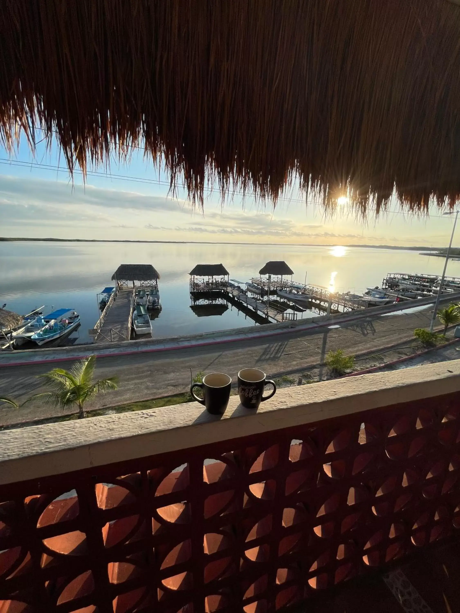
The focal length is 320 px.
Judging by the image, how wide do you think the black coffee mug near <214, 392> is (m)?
roughly 0.101 m
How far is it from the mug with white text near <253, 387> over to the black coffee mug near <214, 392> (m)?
Roughly 0.102 m.
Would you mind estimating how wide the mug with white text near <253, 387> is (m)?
Best guess: 0.099 m.
